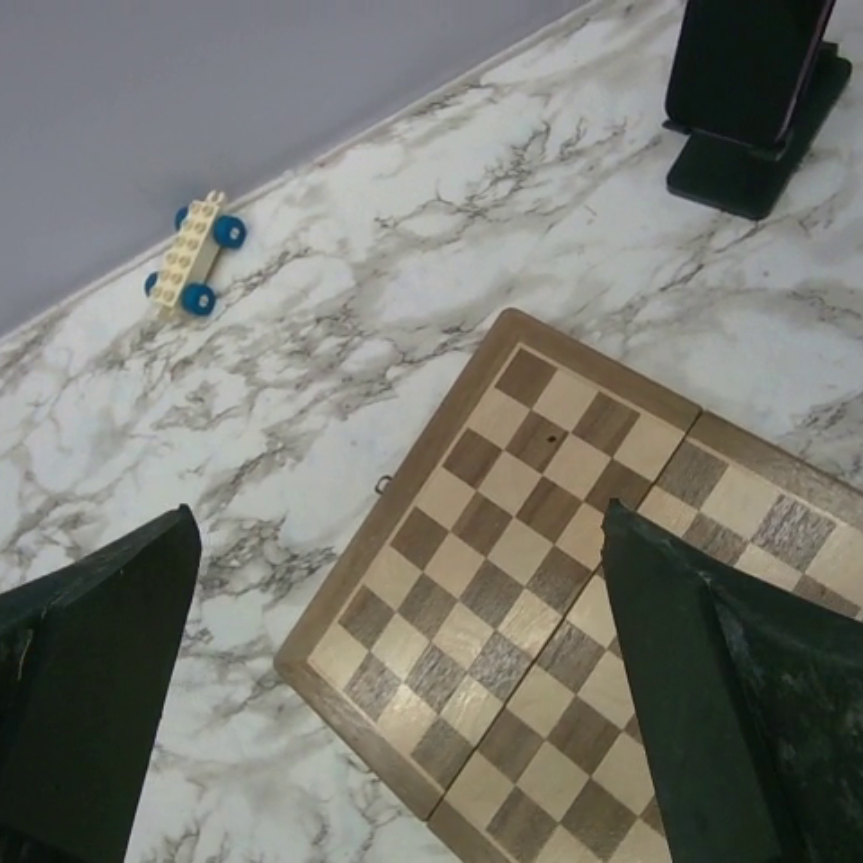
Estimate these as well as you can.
If the gripper stays put, must the small black phone stand near (736, 178) move to the right to align with it? Write 1 for yes and 0 for no. -> 0
Camera directions only: what left/right, up/down and forward/back move takes the chessboard near (452, 646) to the small black phone stand near (736, 178)? -> 18.0 centimeters to the right, 28.9 centimeters up and 1.5 centimeters forward.
